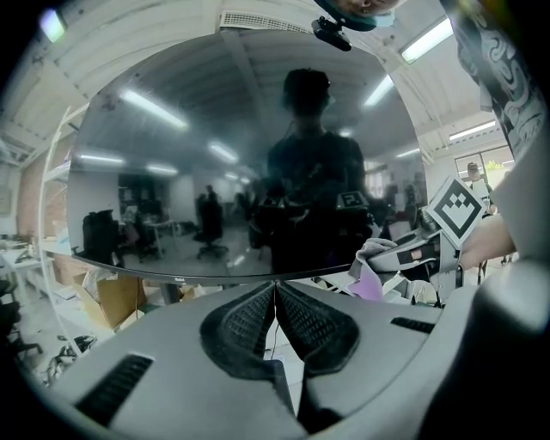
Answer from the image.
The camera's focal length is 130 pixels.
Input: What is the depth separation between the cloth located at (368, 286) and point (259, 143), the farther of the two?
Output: I'd say 5.3 centimeters.
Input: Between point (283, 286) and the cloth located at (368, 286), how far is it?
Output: About 17.3 centimeters, straight-line.
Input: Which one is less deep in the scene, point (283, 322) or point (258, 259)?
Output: Point (283, 322) is the nearer one.
